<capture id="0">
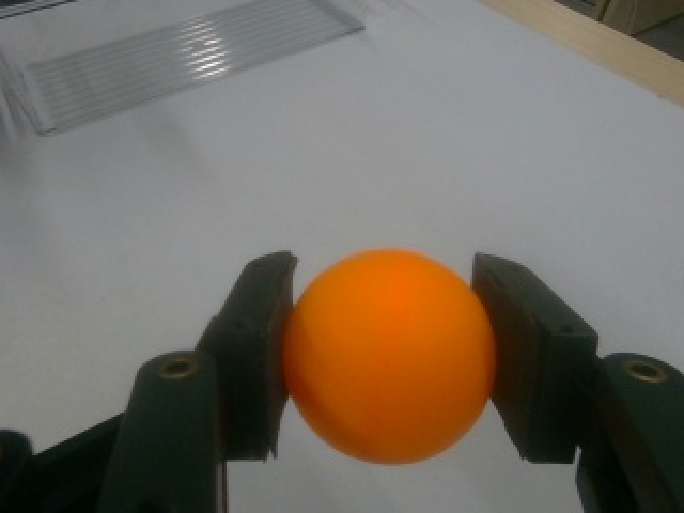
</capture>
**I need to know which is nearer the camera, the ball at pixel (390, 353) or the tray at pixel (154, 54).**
Should be the ball.

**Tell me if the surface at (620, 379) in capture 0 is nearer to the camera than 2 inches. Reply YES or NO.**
NO

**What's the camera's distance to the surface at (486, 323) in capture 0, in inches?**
I'd estimate 3.2 inches.

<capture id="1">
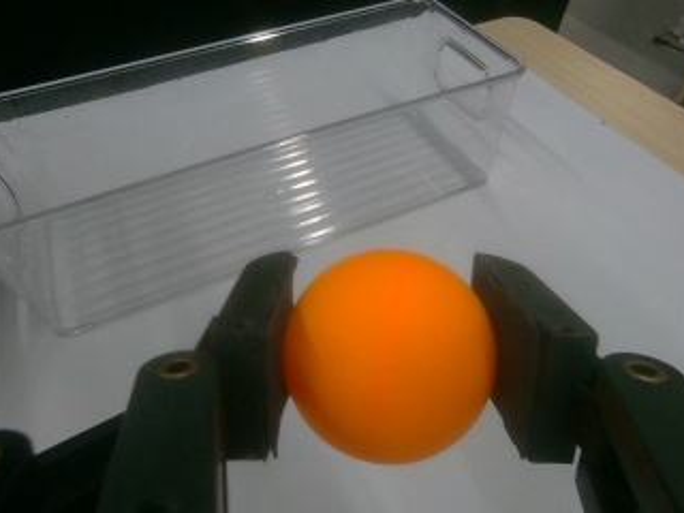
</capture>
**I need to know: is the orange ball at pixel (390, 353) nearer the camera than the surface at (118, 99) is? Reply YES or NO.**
YES

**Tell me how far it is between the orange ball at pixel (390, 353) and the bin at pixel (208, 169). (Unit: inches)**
Close to 5.7 inches.

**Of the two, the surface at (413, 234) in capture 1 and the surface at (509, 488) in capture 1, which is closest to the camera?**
The surface at (509, 488) in capture 1 is the nearer one.

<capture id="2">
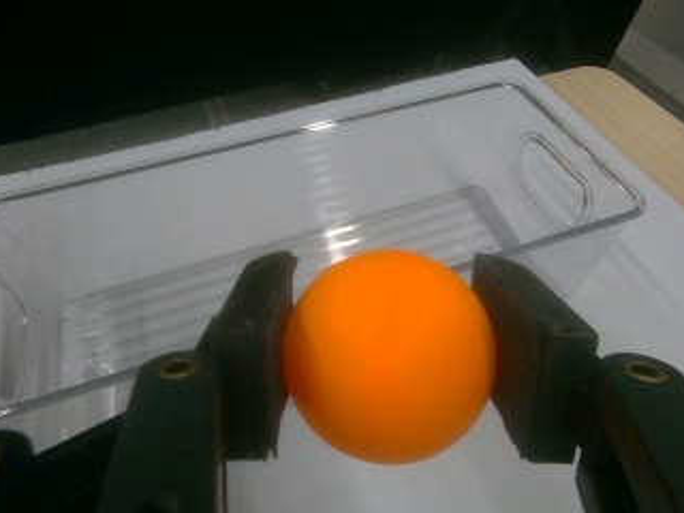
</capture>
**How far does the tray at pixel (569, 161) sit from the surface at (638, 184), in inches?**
It comes to 4.4 inches.

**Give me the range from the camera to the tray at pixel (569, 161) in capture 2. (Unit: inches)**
Looks like 8.5 inches.

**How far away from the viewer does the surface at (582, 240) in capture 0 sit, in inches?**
Its depth is about 9.4 inches.

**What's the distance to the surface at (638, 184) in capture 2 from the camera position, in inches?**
Depth: 11.6 inches.

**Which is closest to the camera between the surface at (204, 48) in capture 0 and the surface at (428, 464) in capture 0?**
the surface at (428, 464) in capture 0

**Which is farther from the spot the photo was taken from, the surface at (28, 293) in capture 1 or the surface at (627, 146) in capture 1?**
The surface at (627, 146) in capture 1 is further.

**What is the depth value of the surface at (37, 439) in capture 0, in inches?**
Estimated at 7.1 inches.

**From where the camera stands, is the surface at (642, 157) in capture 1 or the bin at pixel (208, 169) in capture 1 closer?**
That would be the bin at pixel (208, 169) in capture 1.

